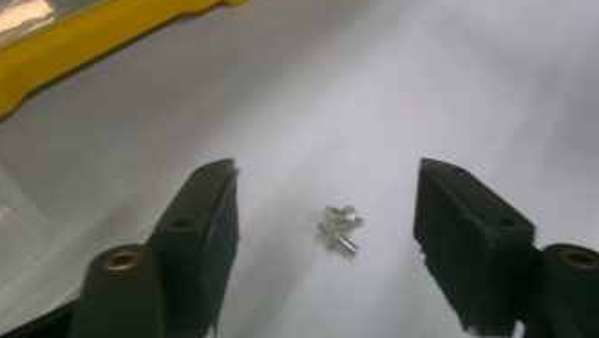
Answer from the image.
Input: How far is the point at 438,65 from me, looking through this camera? Give it in mm.
Output: Approx. 210 millimetres.
Input: Who's farther from the camera here, the screws near 339,228 or the point at 174,64?
Output: The point at 174,64.
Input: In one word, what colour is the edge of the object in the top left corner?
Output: Yellow
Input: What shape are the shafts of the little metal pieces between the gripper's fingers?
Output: Short, thin cylinders
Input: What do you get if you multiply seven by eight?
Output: Seven multiplied by eight is fifty-six.
Input: nearer the camera? the white bench near 465,64 or the point at 449,243
Output: The point at 449,243.
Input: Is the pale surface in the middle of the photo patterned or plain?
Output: It looks plain, with only soft shadows across it.
